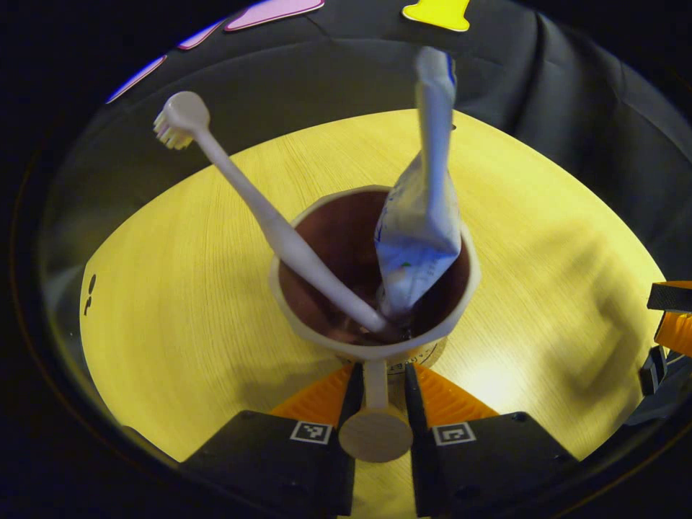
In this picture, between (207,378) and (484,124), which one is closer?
(207,378)

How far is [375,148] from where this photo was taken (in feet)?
1.094

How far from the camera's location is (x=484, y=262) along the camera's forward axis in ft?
0.645

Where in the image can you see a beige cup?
(373, 344)

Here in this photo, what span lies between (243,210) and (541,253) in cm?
37.7

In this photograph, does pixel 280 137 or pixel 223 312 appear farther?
pixel 280 137

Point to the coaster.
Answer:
[425, 355]

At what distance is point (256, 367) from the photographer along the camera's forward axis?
0.172 m

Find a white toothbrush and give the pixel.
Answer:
(251, 202)

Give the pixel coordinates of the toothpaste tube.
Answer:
[424,209]

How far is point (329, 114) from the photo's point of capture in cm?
38.9

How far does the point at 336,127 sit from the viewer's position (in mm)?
401

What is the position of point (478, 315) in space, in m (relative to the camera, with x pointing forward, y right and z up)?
(0.169, 0.112, -0.055)

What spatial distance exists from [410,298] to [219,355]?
0.648ft

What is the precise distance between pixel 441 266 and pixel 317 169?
11.66 inches

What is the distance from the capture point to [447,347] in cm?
16.0

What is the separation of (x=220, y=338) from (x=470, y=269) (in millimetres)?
225

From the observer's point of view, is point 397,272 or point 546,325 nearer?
point 397,272

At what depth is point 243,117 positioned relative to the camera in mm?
319

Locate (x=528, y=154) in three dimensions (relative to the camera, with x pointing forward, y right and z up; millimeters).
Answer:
(302, 342, 244)

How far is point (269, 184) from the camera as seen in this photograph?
0.314 meters
